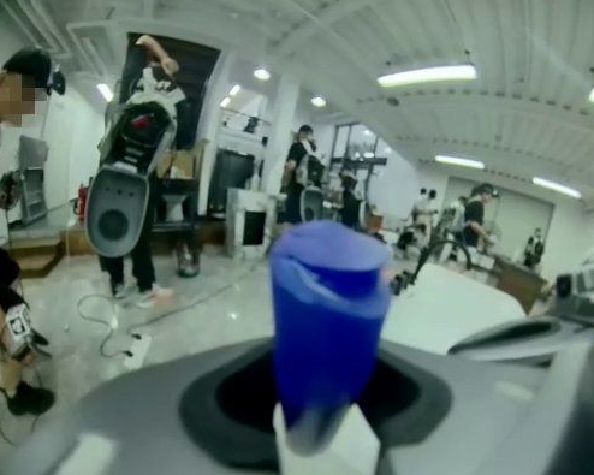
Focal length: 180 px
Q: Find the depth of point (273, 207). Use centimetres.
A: 214 centimetres
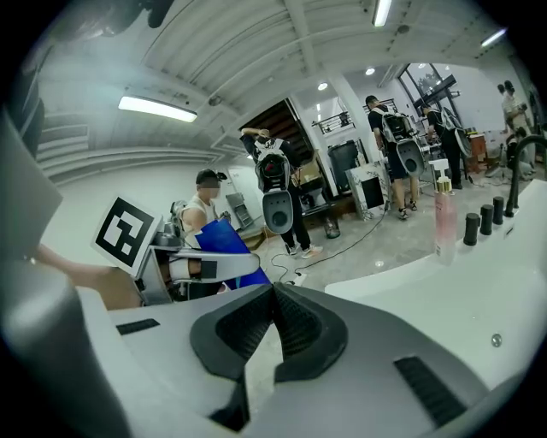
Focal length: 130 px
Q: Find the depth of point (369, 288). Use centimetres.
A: 27 centimetres
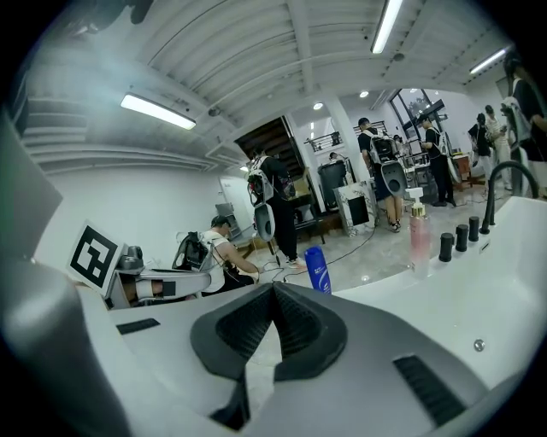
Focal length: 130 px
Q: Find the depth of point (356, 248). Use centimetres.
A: 146 centimetres
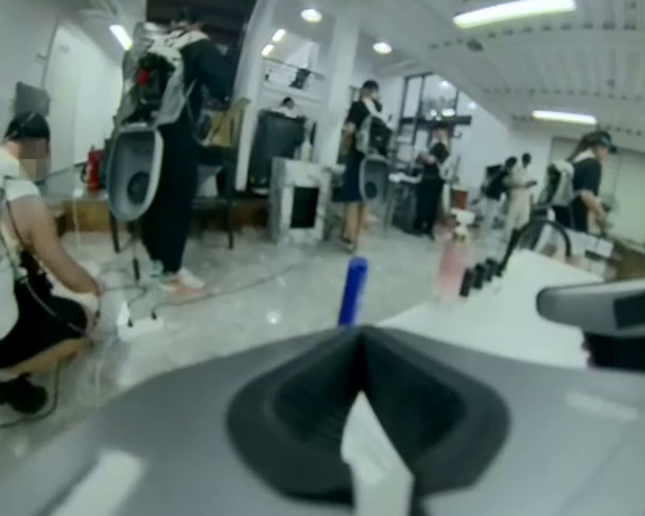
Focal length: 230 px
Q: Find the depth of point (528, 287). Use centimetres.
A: 70 centimetres
